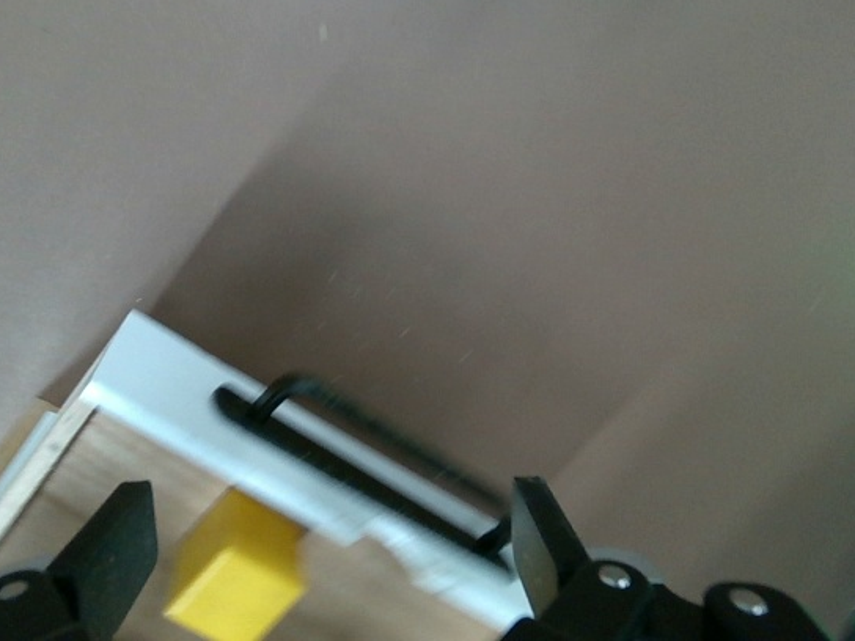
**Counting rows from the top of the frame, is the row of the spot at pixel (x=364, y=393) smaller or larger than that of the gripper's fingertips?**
Smaller.

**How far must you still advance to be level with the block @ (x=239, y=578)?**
11.8 cm.

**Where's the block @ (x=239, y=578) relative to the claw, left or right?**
Left.

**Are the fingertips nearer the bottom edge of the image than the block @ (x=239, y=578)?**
No.

